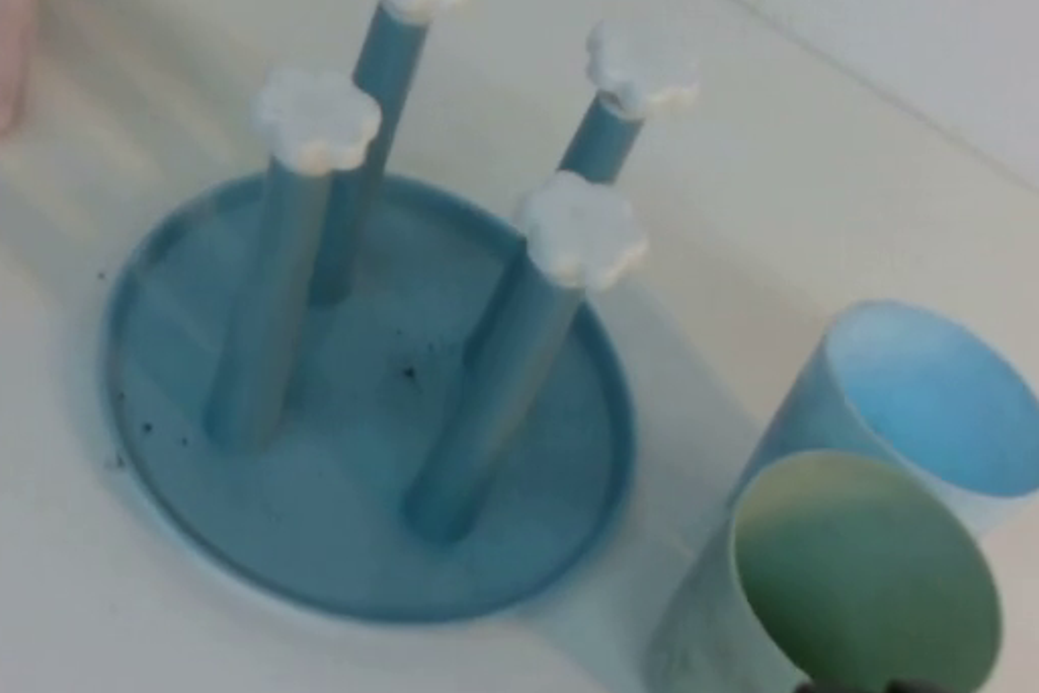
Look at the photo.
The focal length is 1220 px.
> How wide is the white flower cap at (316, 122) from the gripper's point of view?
2.8 centimeters, roughly.
